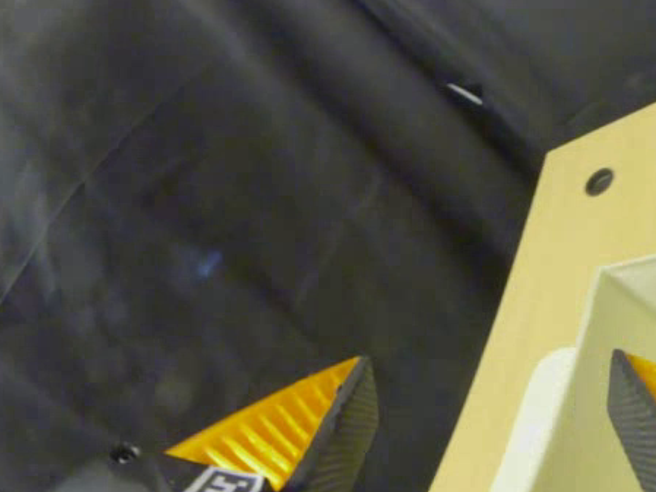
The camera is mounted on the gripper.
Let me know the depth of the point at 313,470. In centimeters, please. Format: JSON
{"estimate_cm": 9.6}
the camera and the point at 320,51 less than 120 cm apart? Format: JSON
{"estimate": true}
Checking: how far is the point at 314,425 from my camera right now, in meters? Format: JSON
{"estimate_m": 0.115}
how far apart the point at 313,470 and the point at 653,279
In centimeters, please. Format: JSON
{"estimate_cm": 30.6}
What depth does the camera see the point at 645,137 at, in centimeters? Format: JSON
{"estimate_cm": 58.3}
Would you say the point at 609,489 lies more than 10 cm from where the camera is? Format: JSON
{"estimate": true}
